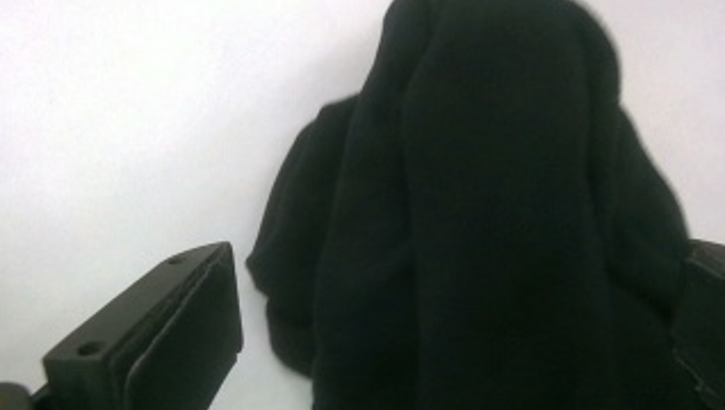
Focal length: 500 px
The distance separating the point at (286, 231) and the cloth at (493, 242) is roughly 8.3 cm.
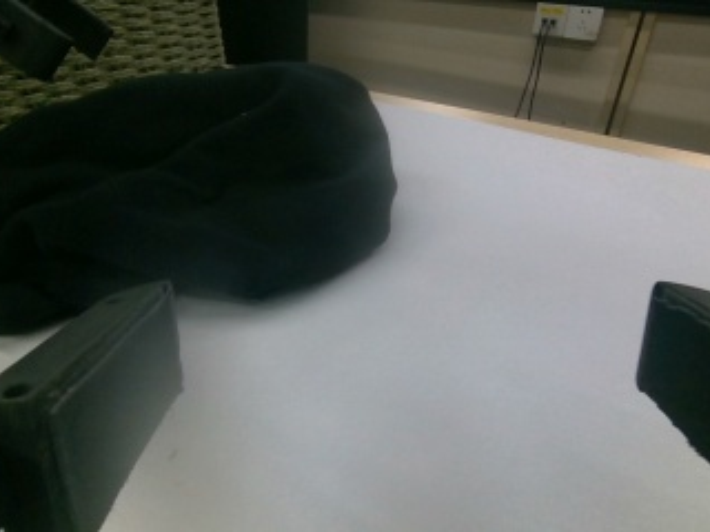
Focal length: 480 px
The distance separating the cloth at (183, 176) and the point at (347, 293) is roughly 9.4 cm.
